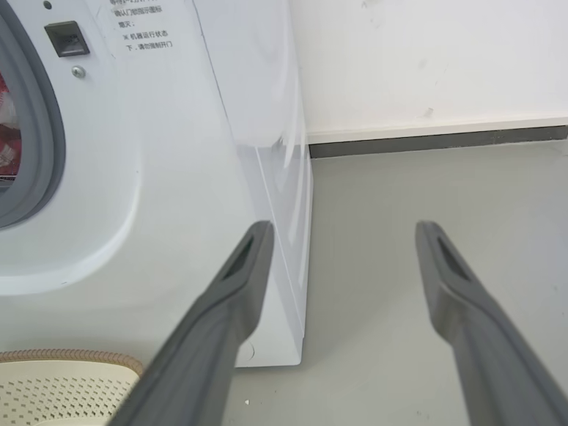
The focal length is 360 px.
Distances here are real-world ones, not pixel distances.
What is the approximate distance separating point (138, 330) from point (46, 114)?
0.290 m

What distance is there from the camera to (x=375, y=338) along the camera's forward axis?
0.566 meters

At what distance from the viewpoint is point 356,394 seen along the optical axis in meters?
0.507

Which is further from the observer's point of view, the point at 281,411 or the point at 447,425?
the point at 281,411

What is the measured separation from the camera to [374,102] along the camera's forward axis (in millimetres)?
872

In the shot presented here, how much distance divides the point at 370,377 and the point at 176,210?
14.82 inches

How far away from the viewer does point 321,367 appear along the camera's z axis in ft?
1.807

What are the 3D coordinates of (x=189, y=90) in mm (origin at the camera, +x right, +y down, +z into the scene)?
(-65, -86, 263)

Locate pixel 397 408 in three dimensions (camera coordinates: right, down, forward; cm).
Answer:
(15.6, 27.1, 47.8)

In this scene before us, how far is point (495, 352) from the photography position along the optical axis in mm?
64

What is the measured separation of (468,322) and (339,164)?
920 mm

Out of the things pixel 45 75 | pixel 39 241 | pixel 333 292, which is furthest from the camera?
pixel 333 292

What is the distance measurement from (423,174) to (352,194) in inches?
7.50

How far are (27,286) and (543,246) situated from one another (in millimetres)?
807

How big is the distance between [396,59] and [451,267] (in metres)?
0.828

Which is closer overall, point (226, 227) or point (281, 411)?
point (226, 227)

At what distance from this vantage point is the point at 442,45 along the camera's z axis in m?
0.761

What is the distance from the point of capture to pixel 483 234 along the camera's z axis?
680 millimetres

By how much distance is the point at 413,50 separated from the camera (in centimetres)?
77.7

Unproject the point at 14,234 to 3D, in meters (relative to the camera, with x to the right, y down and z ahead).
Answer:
(-0.281, 0.022, 0.416)

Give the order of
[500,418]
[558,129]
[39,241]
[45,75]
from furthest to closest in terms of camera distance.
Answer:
[558,129] → [39,241] → [45,75] → [500,418]

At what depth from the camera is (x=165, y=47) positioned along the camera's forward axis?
0.245 metres

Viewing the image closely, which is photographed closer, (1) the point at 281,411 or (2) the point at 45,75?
(2) the point at 45,75
